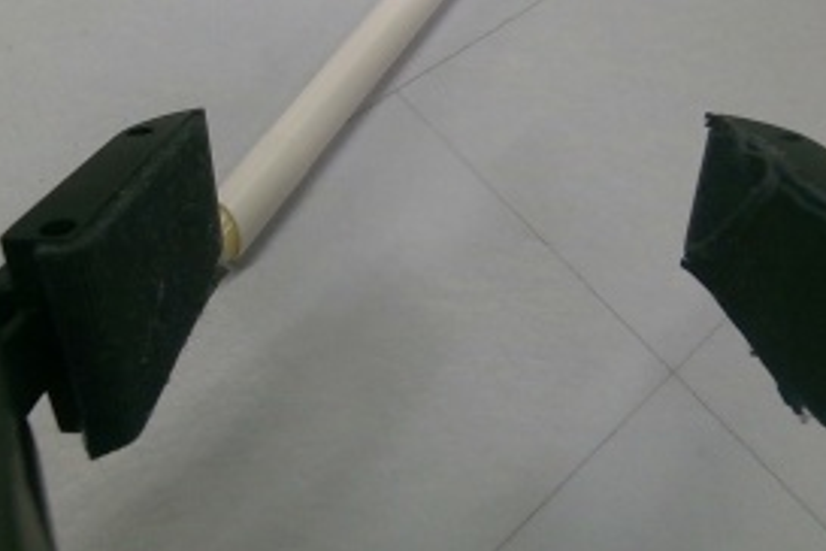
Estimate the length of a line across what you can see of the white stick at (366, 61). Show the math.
True size ~ 1.2 cm
Opposite edges: (342, 42), (382, 74)
Size in pixels = sqrt((382 - 342)**2 + (74 - 42)**2) = 51 px
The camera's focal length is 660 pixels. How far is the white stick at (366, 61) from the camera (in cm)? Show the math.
Depth = focal length * true size / size in pixels = 660 * 1.2 / 51 = 15.5 cm
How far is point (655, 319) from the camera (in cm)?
13.9
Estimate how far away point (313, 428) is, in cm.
12.4
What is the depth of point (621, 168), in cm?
15.6
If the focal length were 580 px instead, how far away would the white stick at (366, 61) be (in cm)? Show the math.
Depth = focal length * true size / size in pixels = 580 * 1.2 / 51 = 13.6 cm
